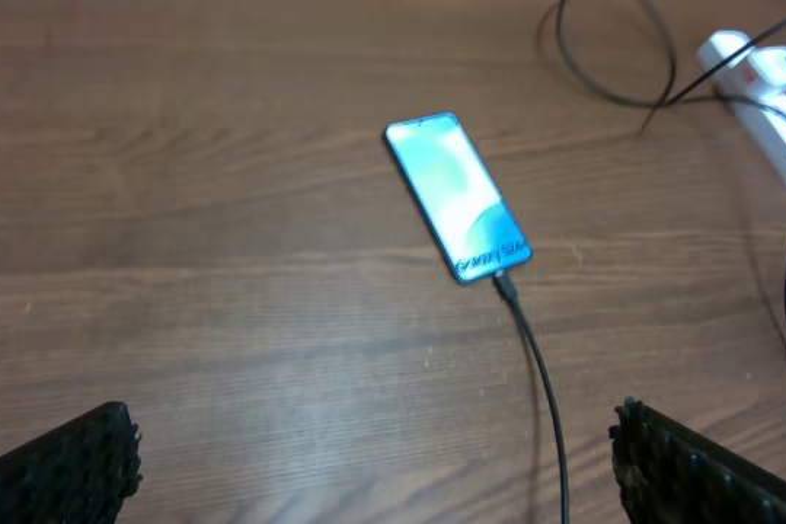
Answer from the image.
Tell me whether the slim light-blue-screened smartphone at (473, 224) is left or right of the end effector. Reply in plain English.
Compared with the jaws, the slim light-blue-screened smartphone at (473, 224) is off to the right.
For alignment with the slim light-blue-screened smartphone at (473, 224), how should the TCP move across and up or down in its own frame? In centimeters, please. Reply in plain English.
To line the gripper up with the slim light-blue-screened smartphone at (473, 224) in its own frame, it should move 9.2 cm to the right and 7.3 cm down.
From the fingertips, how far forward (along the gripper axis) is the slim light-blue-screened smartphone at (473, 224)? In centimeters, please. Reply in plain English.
The approach-axis offset between the TCP and the slim light-blue-screened smartphone at (473, 224) is 29.8 cm.
